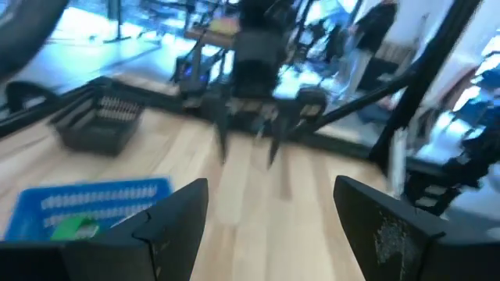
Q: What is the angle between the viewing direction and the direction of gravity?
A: Approx. 60°
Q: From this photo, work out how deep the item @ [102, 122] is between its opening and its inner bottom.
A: Approx. 48 mm
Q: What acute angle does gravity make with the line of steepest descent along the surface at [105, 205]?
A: Approx. 13°
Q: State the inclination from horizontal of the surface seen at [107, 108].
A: Approx. 60°
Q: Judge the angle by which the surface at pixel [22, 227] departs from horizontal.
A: Approx. 77°
